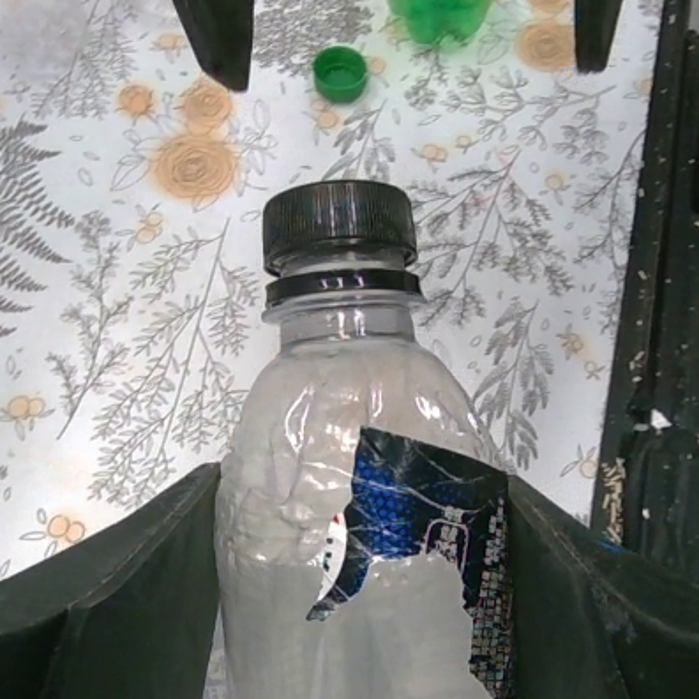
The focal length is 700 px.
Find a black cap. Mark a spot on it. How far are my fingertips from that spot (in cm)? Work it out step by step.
Where the fingertips would meet: at (362, 487), depth: about 14.9 cm
Black cap: at (360, 216), depth: about 12.2 cm
Ahead = object depth - fingertip depth = 12.2 - 14.9 = -2.7 cm
Right of the fingertips: about 0.0 cm
Down from the fingertips: about -5.1 cm
Total distance = sqrt(ahead^2 + right^2 + down^2) = sqrt((-2.7)^2 + 0.0^2 + (-5.1)^2) = 5.8 cm
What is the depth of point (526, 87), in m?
0.398
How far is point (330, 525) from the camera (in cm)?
10.7
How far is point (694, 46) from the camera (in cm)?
41.7
